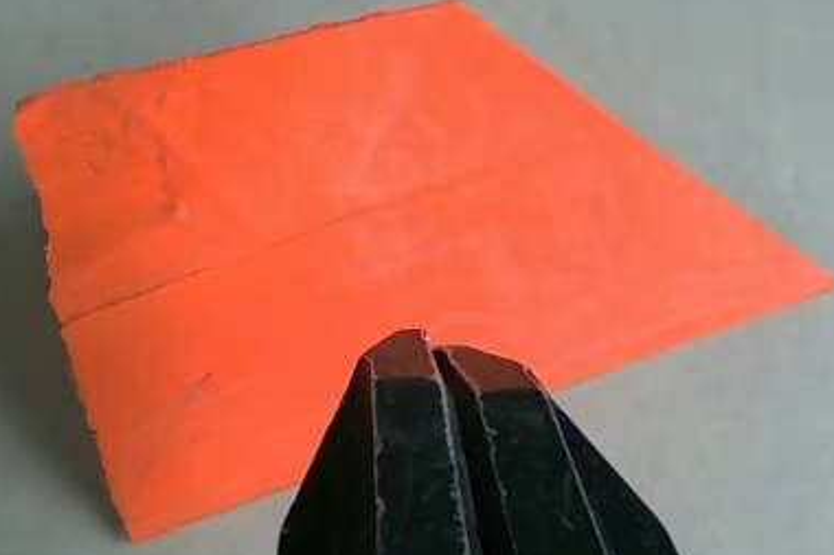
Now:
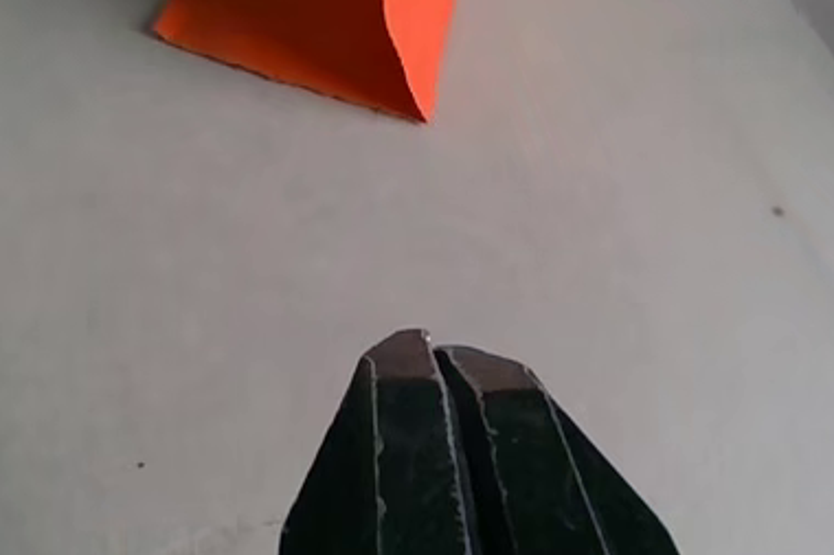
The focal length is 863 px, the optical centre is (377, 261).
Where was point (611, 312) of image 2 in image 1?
out of view
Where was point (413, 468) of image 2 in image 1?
on the gripper
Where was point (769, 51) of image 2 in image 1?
out of view
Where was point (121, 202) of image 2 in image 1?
hidden
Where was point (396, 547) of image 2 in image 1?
on the gripper
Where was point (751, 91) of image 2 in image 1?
out of view
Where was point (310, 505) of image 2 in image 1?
on the gripper
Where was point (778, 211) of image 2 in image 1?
out of view
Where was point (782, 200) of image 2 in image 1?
out of view
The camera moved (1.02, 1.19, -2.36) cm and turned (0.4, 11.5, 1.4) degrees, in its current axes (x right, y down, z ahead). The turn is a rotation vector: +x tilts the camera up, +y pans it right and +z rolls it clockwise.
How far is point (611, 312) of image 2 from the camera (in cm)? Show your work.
Match in image 1: out of view, so can't triangulate
Depth ≈ 21.4 cm
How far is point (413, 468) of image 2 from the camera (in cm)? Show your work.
Match in image 1: it moves with the camera, so can't triangulate
Depth ≈ 6.9 cm
